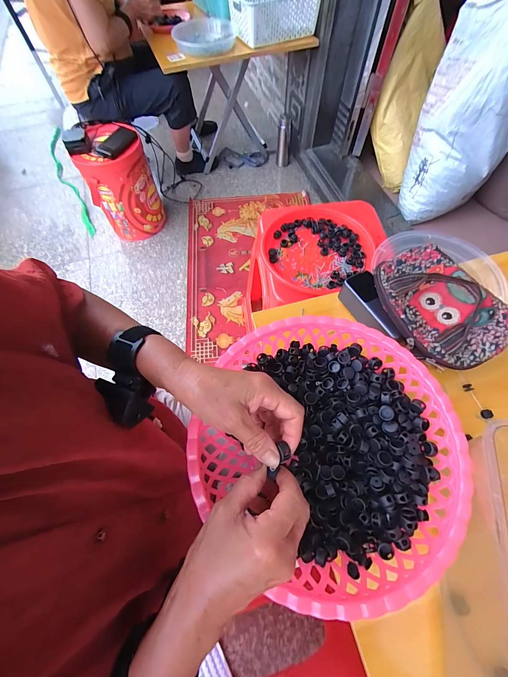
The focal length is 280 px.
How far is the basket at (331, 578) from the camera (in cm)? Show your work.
Endpoints: (329, 316), (329, 620)
Real span ≈ 37.8 cm
Apparent span = 620 - 316 = 304 px
Depth = focal length × real span / apparent span = 280 × 37.8 / 304 = 34.8 cm
